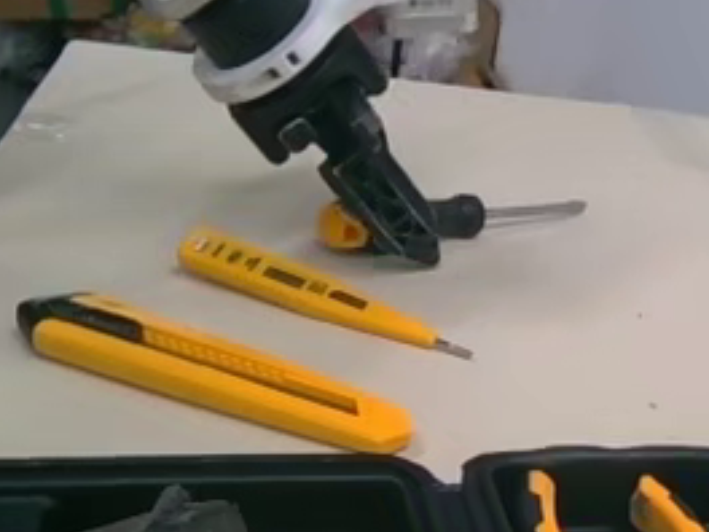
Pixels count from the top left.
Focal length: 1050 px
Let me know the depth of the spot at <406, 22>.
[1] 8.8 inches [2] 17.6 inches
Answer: [2] 17.6 inches
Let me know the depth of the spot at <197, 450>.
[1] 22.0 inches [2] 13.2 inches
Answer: [2] 13.2 inches
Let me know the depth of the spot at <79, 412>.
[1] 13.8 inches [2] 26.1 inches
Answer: [1] 13.8 inches
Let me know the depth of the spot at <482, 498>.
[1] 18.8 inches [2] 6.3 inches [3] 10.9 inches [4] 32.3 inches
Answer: [3] 10.9 inches
